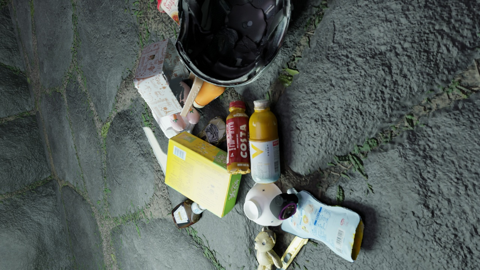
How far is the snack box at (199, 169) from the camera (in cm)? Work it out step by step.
Opposite edges: (167, 153), (237, 193)
True size ≈ 22.1 cm
Apparent size = √((237 − 167)² + (193 − 153)²) = 81 px
Focal length ≈ 340 px
Distance = focal length × true size ÷ apparent size = 340 × 22.1 ÷ 81 = 92.8 cm
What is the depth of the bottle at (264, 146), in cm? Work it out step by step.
Opposite edges: (261, 99), (266, 184)
True size ≈ 19.3 cm
Apparent size = √((266 − 261)² + (184 − 99)²) = 85 px
Distance = focal length × true size ÷ apparent size = 340 × 19.3 ÷ 85 = 77.2 cm
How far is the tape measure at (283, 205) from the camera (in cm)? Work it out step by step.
Opposite edges: (269, 206), (297, 206)
True size ≈ 6.0 cm
Apparent size = 297 − 269 = 28 px
Distance = focal length × true size ÷ apparent size = 340 × 6.0 ÷ 28 = 72.9 cm
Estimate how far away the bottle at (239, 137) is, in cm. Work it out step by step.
Opposite edges: (236, 100), (238, 173)
True size ≈ 17.8 cm
Apparent size = √((238 − 236)² + (173 − 100)²) = 73 px
Distance = focal length × true size ÷ apparent size = 340 × 17.8 ÷ 73 = 82.9 cm
